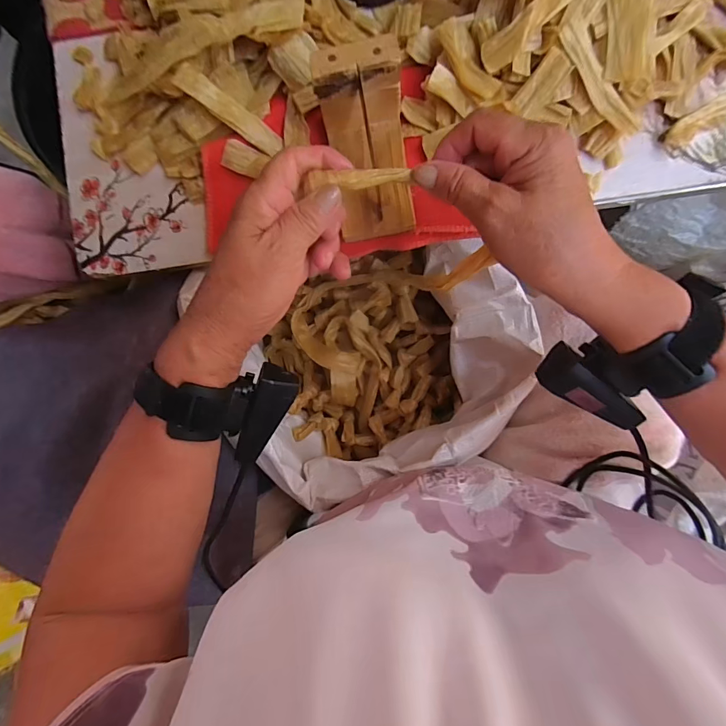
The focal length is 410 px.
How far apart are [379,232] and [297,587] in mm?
254

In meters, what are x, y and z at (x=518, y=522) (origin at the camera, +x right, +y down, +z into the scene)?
(0.095, 0.098, 0.252)

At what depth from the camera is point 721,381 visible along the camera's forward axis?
8.60 inches

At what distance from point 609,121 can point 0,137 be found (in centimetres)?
62.7

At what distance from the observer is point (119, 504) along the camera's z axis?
0.24 metres

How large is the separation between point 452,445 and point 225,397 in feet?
0.62

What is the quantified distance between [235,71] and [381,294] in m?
0.23

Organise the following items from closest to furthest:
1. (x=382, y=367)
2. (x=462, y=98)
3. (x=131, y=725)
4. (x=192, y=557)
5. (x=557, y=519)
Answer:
1. (x=131, y=725)
2. (x=557, y=519)
3. (x=192, y=557)
4. (x=462, y=98)
5. (x=382, y=367)

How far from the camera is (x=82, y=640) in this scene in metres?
0.22

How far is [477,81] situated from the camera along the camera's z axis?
12.11 inches

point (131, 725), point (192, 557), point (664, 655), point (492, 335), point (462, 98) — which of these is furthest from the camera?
point (492, 335)

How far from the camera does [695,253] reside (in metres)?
0.65

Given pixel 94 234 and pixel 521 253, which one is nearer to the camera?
pixel 521 253

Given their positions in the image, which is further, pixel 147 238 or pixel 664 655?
pixel 147 238

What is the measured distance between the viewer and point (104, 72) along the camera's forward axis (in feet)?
1.24

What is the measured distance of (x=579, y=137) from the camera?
13.01 inches

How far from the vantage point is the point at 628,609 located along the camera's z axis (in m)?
0.18

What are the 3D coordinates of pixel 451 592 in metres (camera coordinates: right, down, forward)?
(0.043, 0.112, 0.200)

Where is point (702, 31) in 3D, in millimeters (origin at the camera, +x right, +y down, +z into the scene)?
(265, -259, 320)

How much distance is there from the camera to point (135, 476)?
0.25 metres

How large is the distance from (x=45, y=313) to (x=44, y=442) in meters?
0.22

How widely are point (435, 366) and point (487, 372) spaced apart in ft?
0.24

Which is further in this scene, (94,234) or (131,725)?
(94,234)
